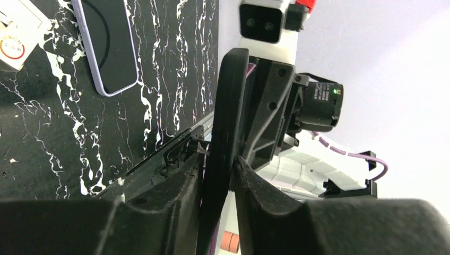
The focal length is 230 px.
Prompt: Which way is the case near x=225, y=106 from the fingertips, left or right, and how far, in inches?
Response: right 0.2

